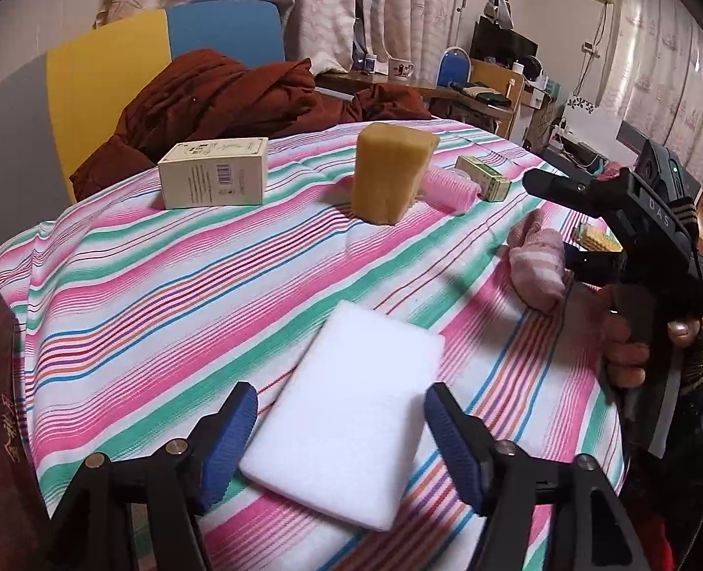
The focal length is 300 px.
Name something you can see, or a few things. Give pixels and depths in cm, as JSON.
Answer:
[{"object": "white foam block", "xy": [351, 419], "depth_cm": 10.4}, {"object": "brown blanket", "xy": [228, 95], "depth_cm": 28.2}]

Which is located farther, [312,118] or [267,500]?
[312,118]

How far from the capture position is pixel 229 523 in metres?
0.082

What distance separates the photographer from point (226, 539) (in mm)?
77

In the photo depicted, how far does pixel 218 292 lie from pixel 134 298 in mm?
59

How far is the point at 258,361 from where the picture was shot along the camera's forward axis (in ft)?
0.464

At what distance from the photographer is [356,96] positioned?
0.540 meters

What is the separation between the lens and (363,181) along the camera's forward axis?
0.229m

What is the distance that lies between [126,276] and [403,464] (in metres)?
0.207

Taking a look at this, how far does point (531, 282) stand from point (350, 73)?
118.3cm

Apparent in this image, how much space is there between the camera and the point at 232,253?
20.0 centimetres

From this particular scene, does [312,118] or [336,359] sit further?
[312,118]

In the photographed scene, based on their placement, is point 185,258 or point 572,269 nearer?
point 185,258

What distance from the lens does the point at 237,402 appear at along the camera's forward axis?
0.093 m

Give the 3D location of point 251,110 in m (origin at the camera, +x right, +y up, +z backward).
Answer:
(-0.119, 0.217, -0.311)

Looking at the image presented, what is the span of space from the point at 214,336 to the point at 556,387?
20.0 cm

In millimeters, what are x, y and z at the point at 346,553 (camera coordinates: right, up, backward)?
(-1, -100, -80)

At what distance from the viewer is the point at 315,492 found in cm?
8.2
